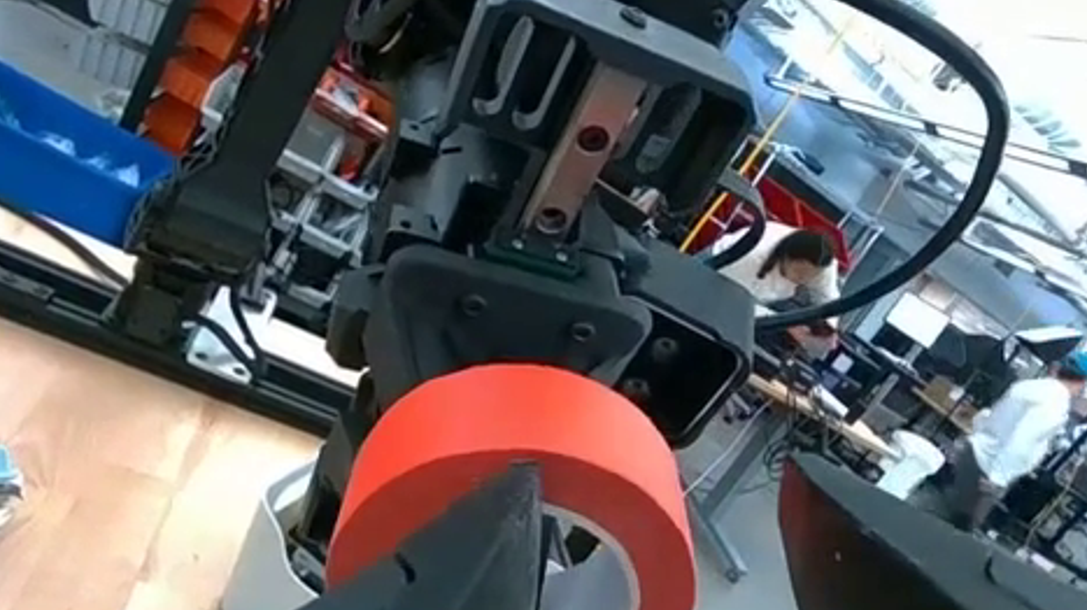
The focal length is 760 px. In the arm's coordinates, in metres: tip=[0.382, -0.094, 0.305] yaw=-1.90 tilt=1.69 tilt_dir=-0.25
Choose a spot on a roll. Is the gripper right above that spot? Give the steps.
Roll: pixel (531, 417)
Spot straight below the gripper: (645, 503)
Offset right in the image ≈ -0.020 m
Offset up in the image ≈ 0.009 m
Image right, in the arm's axes = (cos(yaw), sin(yaw)) = (cos(-1.90), sin(-1.90)) = (-0.323, -0.946)
Image up, in the arm's axes = (-sin(yaw), cos(yaw)) = (0.946, -0.323)
Move = offset right · image right + offset up · image up = -0.020 · (-0.323, -0.946) + 0.009 · (0.946, -0.323) = (0.015, 0.016) m
Goal = tip + move = (0.382, -0.094) + (0.015, 0.016) = (0.397, -0.078) m
Distance to move = √(0.015² + 0.016²) = 0.022 m
Lined up (within 0.02 m)? 0.022 ≥ 0.02, so no
